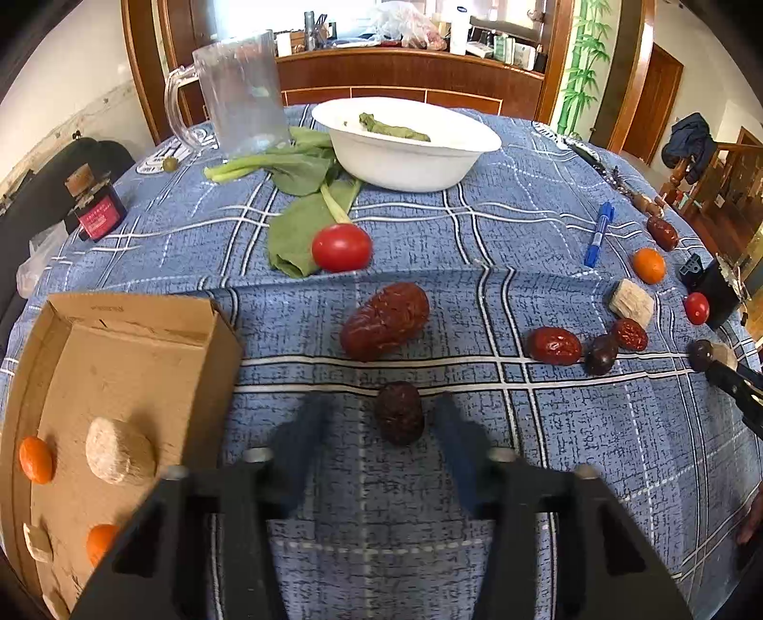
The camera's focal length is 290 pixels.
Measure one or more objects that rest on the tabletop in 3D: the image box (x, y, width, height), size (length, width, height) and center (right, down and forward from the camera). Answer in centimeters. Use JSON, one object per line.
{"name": "dried red date", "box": [529, 327, 53, 38], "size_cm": [3.0, 1.4, 1.6], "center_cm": [8.8, 2.0, 13.2]}
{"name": "dried red date", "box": [340, 282, 90, 79], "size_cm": [4.3, 2.4, 2.1], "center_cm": [0.2, 0.9, 13.5]}

